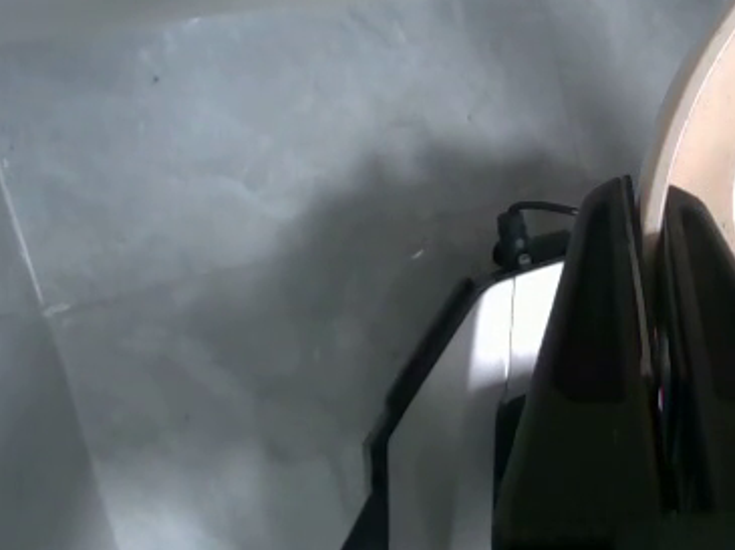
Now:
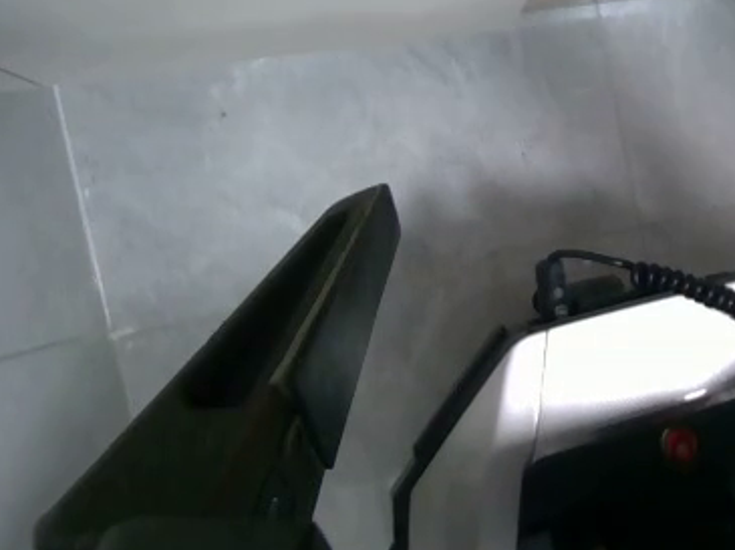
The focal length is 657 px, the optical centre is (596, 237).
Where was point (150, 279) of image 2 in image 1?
[84, 252]
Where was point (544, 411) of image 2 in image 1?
[513, 358]
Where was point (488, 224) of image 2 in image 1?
[437, 187]
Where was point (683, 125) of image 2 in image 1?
[622, 87]
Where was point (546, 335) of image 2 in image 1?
[513, 282]
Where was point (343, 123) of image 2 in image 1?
[284, 87]
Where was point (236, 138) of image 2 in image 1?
[171, 103]
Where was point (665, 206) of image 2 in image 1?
[607, 166]
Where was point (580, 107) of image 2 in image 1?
[523, 70]
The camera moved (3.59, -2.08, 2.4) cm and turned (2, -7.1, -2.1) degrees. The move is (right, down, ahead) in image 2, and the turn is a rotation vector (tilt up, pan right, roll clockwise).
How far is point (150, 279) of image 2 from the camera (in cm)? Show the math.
Match in image 1: (84, 252)
Lens distortion: too large to triangulate
Estimated depth ≈ 62.9 cm
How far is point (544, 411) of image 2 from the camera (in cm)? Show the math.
Match in image 1: (513, 358)
Lens distortion: small
Corrected for the turn = (513, 358) rotated by (-2, 7.1, 2.1) degrees = (590, 379)
Disparity in x = 590 - 544 = 46 px
Pixels from centre = 590 - 596 = -6 px
Depth = (focal length · move right - pixels from centre · move ahead) / disparity = (657 · 3.59 - (-6) · 2.4) / 46 = (2358.63 - (-14.4)) / 46 = 2373.03 / 46 = 51.6 cm
